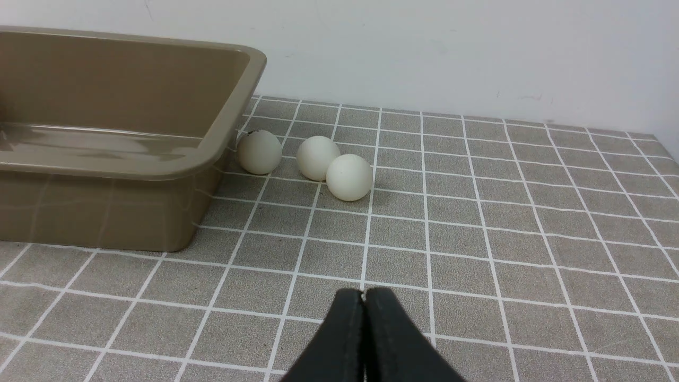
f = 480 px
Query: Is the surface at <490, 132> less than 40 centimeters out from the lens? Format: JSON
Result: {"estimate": false}
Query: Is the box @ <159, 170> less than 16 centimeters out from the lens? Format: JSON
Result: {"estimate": false}
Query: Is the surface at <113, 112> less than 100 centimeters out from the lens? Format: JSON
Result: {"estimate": true}
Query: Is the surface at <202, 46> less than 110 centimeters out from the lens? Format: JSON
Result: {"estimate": true}
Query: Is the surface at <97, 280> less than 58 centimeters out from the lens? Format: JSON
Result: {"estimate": true}
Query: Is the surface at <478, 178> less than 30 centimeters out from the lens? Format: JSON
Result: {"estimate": false}
